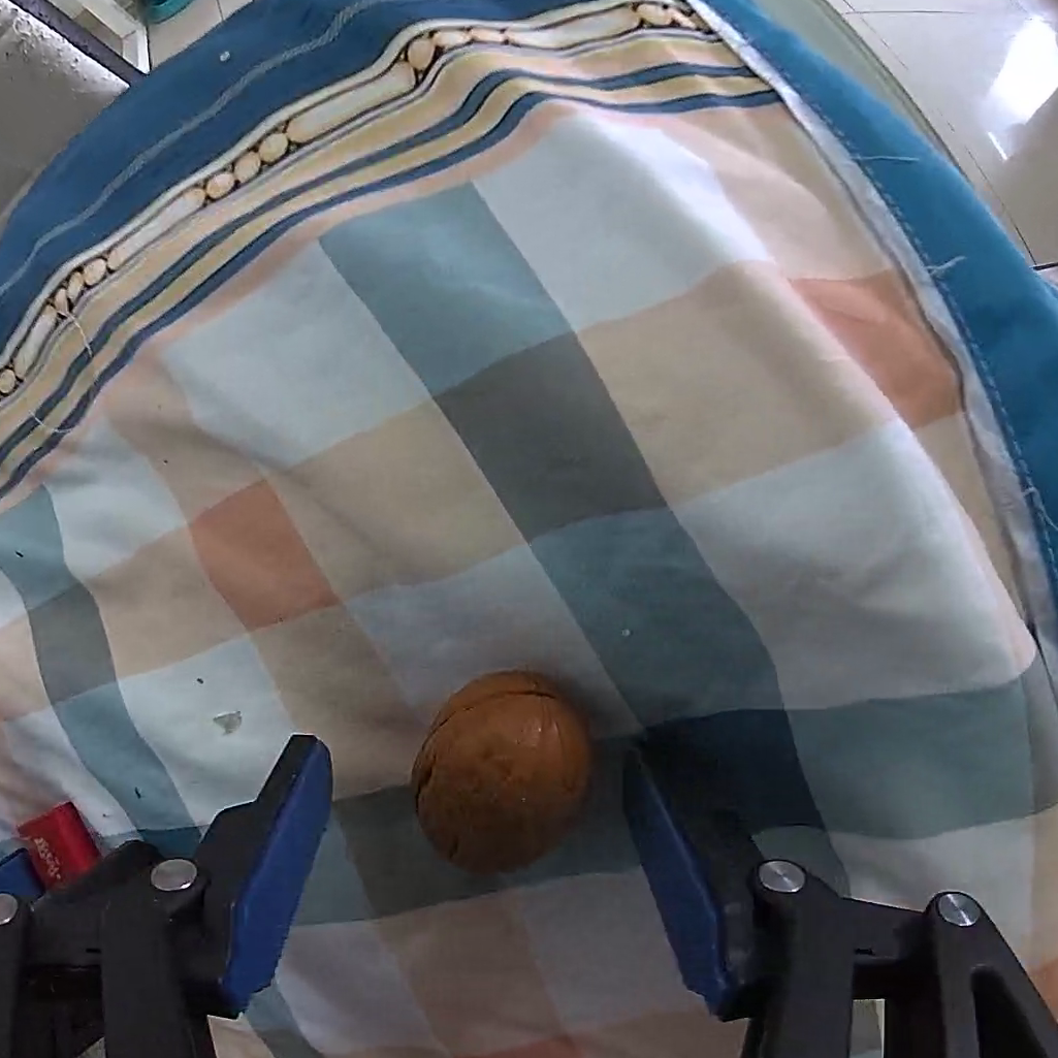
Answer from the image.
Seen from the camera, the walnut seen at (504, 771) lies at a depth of 10 cm.
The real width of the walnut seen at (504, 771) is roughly 3 cm.
